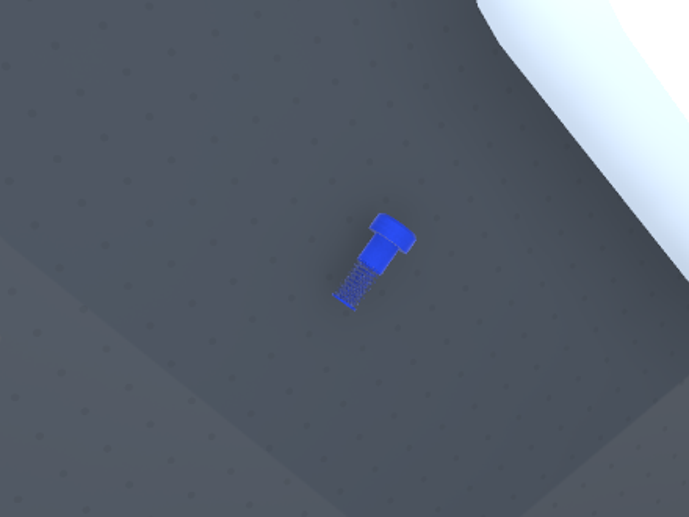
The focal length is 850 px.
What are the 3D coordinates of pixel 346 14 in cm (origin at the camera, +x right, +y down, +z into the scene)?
(0.1, -6.3, 21.8)

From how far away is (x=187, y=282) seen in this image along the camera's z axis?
0.716 ft

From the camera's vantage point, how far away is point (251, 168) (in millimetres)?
218

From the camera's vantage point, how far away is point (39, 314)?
0.683 feet

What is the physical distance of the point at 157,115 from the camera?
208 millimetres

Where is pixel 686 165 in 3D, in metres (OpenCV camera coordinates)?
(0.087, -0.024, 0.209)

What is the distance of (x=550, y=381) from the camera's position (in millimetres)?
261

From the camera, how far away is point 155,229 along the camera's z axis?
0.213 meters

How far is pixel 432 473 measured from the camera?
0.253 m

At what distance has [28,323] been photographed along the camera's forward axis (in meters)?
0.208
